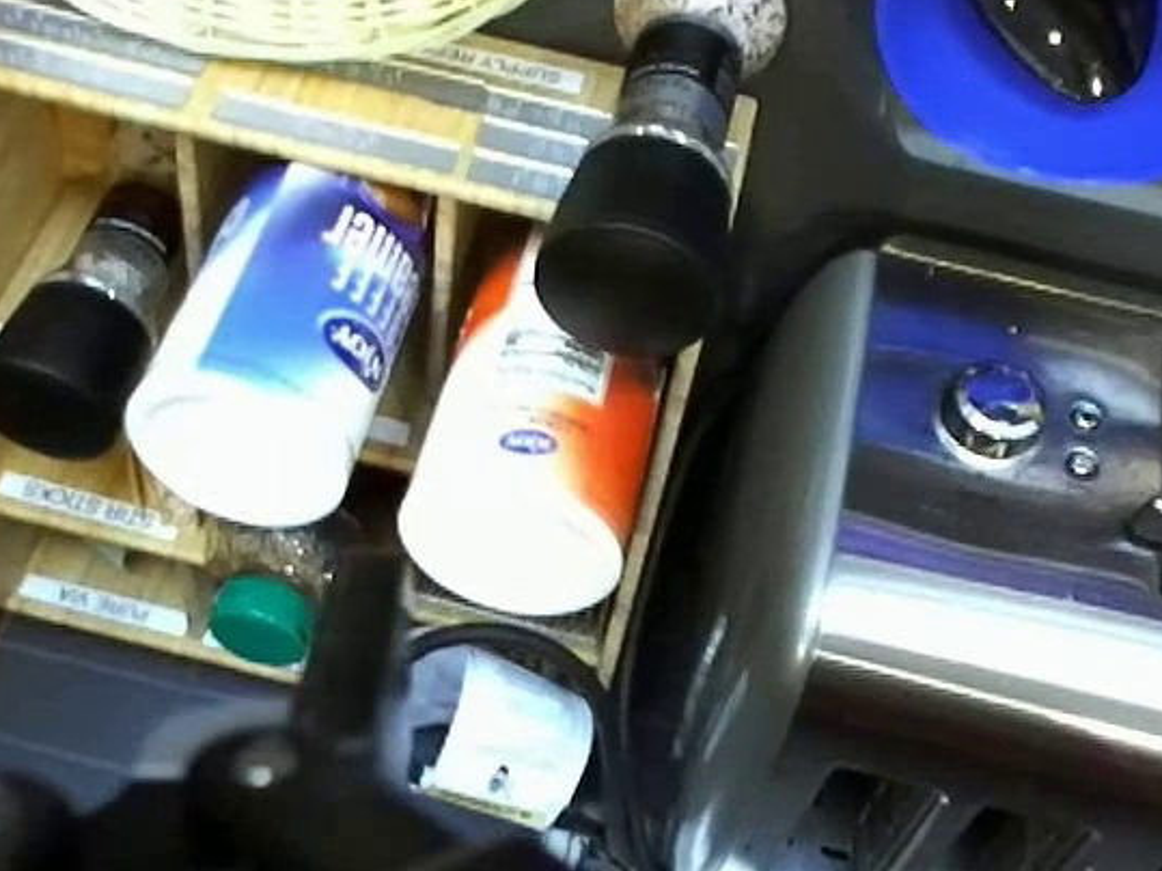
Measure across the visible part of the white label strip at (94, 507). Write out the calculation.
Physical size ≈ 8.2 cm
Edges: (0, 481), (178, 532)
Apparent size = √((178 − 0)² + (532 − 481)²) = 185 px
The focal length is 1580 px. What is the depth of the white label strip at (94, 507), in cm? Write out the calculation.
Distance from the camera = focal length × physical size / apparent size = 1580 × 8.2 / 185 = 70.0 cm
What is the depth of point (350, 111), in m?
0.566
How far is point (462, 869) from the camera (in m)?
0.096
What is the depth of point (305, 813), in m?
0.110
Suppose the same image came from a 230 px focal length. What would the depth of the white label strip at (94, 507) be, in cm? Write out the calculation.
Distance from the camera = focal length × physical size / apparent size = 230 × 8.2 / 185 = 10.2 cm
